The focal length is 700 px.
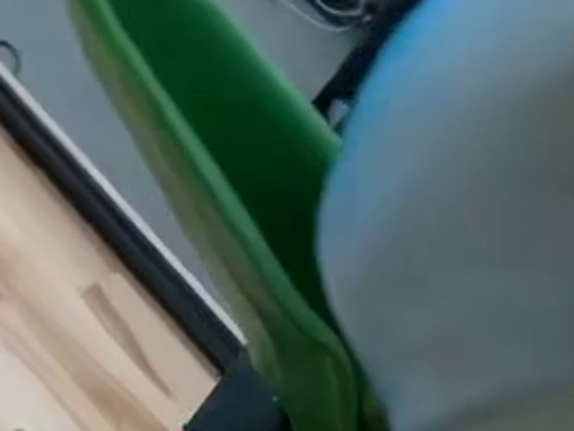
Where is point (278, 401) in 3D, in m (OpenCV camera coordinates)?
(-0.001, 0.021, 0.079)

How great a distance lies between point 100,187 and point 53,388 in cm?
17.2

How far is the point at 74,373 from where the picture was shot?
45.6 centimetres

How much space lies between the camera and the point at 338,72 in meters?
2.10

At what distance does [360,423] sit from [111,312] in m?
0.45

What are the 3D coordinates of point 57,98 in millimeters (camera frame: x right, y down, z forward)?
(-646, -327, 1934)

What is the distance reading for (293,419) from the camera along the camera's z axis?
0.07 meters

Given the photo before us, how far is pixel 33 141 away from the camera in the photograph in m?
0.55

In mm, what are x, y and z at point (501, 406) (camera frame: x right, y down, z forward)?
(19, 17, 65)

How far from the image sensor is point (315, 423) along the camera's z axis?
7.5 cm

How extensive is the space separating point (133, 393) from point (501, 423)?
437 millimetres

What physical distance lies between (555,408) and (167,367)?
45.8cm

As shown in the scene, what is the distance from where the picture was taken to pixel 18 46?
6.513 ft

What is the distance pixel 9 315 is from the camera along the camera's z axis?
1.506 feet

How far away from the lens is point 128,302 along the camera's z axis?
51.6 centimetres

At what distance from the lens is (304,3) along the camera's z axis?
2.99m
